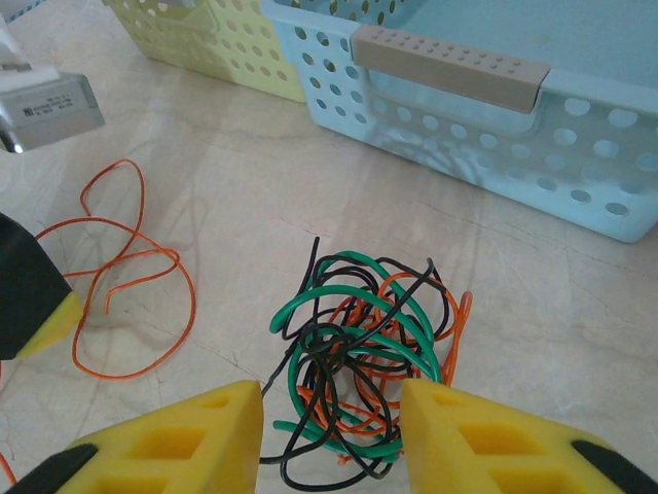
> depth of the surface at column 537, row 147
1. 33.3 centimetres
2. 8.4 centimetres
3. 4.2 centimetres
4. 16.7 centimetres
4.
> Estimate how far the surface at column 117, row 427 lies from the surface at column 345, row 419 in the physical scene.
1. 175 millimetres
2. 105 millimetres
2.
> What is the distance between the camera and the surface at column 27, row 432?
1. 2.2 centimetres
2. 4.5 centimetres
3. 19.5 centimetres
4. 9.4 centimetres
3.
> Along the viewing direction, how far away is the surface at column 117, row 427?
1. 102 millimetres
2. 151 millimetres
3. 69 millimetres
3.
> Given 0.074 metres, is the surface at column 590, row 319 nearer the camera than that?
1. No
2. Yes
1.
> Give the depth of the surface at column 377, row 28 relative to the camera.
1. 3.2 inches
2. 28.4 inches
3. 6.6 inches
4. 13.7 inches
3.
